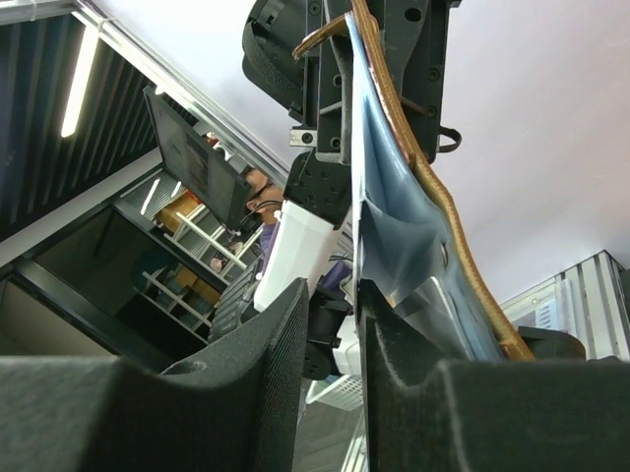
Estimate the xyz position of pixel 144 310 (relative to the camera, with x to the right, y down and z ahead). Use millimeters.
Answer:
(-1812, 794, 4691)

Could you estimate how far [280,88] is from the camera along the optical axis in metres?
0.31

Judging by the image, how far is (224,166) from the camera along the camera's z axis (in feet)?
2.04

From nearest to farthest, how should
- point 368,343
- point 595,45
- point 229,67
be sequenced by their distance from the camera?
point 368,343 < point 595,45 < point 229,67

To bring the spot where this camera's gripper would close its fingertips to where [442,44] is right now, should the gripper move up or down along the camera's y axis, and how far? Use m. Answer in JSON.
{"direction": "up", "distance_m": 0.114}

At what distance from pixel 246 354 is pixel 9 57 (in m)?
3.33

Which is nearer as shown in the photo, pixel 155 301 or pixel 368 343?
pixel 368 343

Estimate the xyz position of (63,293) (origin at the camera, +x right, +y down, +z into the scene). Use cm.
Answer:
(-231.6, 53.3, 411.3)

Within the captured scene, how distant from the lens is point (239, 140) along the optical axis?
0.76 metres

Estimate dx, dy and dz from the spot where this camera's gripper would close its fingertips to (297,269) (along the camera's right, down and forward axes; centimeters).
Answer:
(-2.3, 1.5, 27.6)

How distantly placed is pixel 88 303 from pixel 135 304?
1.851 ft

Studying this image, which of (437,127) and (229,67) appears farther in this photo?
(229,67)

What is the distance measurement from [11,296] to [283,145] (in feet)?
14.13

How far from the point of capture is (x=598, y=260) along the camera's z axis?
62.7cm

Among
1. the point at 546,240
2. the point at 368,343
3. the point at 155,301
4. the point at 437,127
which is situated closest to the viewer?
the point at 368,343

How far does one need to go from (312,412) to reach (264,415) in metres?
3.68

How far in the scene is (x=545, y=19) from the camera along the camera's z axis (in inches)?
19.37

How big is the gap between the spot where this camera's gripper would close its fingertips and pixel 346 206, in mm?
202

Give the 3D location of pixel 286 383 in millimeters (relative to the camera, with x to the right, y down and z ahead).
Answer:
(-6, 32, 91)

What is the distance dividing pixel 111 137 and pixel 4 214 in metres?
1.08

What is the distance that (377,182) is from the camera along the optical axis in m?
0.11

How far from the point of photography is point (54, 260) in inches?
165.68

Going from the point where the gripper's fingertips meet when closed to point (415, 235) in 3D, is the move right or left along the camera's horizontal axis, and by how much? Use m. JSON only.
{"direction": "right", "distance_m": 0.020}

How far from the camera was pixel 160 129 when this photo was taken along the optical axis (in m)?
0.72

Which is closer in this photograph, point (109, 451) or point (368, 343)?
point (109, 451)

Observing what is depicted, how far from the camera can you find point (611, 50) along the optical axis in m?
0.48

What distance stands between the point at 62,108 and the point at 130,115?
869 mm
